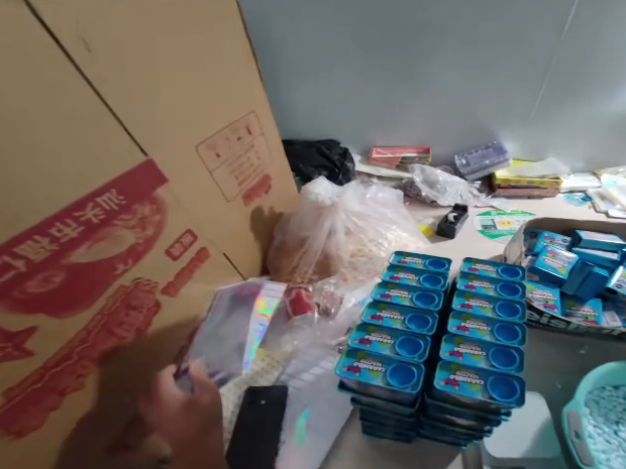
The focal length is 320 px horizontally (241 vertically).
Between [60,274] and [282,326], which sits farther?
[282,326]

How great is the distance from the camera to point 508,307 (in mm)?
317

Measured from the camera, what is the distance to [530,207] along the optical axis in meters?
0.956

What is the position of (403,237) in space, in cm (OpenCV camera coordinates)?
(24.3, 1.2, 83.5)

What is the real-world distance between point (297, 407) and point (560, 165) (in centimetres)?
121.9

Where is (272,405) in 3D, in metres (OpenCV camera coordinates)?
(-0.070, 0.425, 0.634)

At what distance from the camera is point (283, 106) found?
1.248m

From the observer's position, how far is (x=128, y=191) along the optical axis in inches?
20.11

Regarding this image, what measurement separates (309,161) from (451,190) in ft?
1.588

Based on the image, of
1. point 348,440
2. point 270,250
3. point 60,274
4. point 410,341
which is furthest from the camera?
point 270,250

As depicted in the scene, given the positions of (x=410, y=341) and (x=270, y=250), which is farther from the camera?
(x=270, y=250)

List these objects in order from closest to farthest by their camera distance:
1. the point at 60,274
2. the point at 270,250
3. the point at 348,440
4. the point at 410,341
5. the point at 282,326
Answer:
1. the point at 410,341
2. the point at 60,274
3. the point at 348,440
4. the point at 282,326
5. the point at 270,250

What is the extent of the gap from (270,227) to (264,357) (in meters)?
0.409

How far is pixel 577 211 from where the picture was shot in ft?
2.906

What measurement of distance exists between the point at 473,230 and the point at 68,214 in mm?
891

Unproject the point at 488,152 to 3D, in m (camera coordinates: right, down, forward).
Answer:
(0.596, -0.375, 0.999)

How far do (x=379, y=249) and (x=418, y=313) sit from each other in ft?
1.501

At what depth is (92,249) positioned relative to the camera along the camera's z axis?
48.0 cm

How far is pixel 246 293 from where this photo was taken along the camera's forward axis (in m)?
0.601

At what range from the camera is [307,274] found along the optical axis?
83.8 centimetres

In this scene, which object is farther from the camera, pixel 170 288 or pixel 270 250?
pixel 270 250

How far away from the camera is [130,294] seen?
534 millimetres

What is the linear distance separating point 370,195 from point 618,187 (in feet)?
2.975
